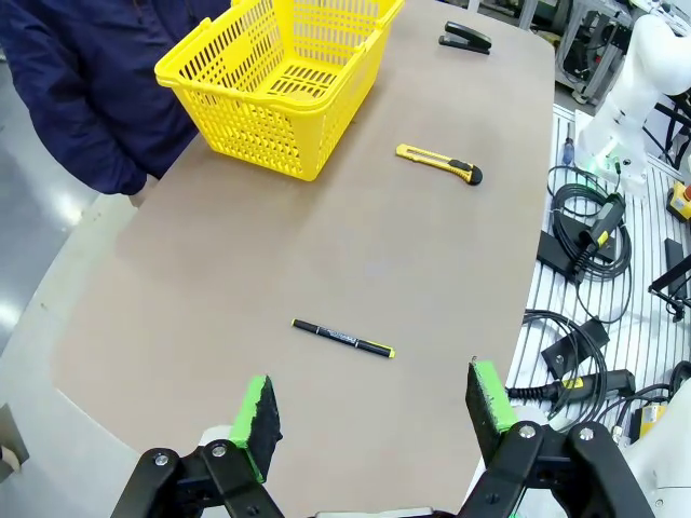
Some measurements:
Measured from the camera, the farther of the spot at pixel (461,449) and the spot at pixel (70,167) is the spot at pixel (70,167).
Measured from the camera, the farther of the spot at pixel (479,263) and the spot at pixel (371,137) is the spot at pixel (371,137).
Measured from the camera, the farther of the spot at pixel (351,331) and the spot at pixel (123,187) is the spot at pixel (123,187).
The picture puts the spot at pixel (87,366) at a depth of 17.9 in.
Going straight from the spot at pixel (461,449) to the spot at pixel (371,137) covers 19.5 in.
